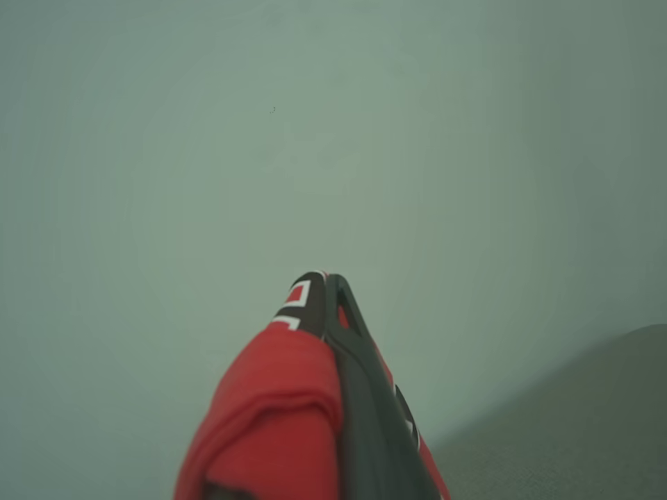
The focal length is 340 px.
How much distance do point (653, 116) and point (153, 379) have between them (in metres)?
0.979

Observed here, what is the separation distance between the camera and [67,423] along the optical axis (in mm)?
348

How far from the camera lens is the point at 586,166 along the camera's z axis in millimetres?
582

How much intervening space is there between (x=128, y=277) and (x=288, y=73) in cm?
27.9

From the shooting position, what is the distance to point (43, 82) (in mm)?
301

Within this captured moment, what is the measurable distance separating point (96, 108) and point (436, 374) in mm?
537

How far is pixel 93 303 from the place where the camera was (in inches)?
13.55

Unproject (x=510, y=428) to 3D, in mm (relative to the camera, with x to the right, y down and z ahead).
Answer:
(232, 235, 443)

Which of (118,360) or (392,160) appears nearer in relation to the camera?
(118,360)

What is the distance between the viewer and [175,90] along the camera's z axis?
34.2cm

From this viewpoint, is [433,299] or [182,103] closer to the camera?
[182,103]

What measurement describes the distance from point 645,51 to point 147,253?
3.020 ft

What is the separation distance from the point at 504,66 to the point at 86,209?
549mm

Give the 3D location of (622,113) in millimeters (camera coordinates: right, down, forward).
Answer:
(539, -254, 612)

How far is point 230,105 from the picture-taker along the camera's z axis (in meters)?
0.364

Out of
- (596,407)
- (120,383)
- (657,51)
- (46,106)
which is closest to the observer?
(46,106)

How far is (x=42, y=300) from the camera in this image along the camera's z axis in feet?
1.073

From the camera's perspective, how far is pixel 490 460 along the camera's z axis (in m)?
0.401

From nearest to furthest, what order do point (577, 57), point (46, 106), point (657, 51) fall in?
point (46, 106) < point (577, 57) < point (657, 51)

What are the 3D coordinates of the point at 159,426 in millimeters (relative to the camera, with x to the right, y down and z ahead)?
(-197, 200, 384)

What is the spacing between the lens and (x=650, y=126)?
0.656 meters

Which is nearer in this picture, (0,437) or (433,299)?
(0,437)

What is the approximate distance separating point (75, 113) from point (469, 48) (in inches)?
18.32
